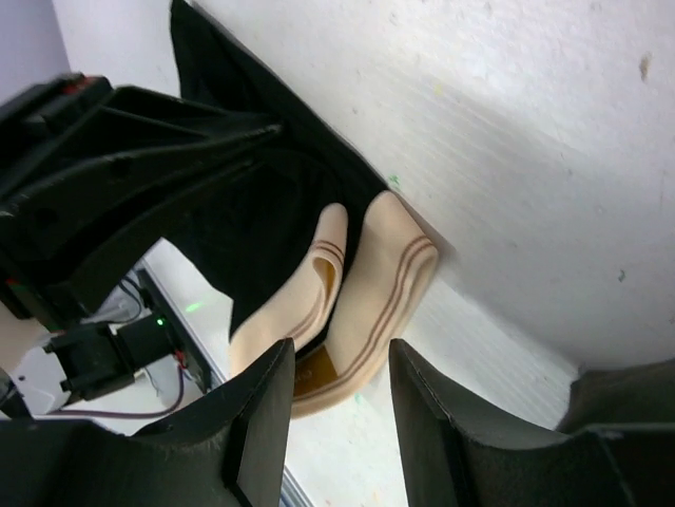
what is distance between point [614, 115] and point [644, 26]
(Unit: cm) The segment joining point [614, 115] and point [644, 26] has a length of 1.9 centimeters.
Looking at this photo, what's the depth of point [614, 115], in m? Point [614, 115] appears at a camera distance of 0.103 meters.
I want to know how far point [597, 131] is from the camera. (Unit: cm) Point [597, 131] is at a depth of 10.7 centimeters.
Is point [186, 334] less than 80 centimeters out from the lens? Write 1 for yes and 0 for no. 1
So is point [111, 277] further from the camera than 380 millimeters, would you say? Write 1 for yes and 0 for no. 0
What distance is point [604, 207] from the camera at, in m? Point [604, 207] lies at roughly 0.113 meters from the camera.
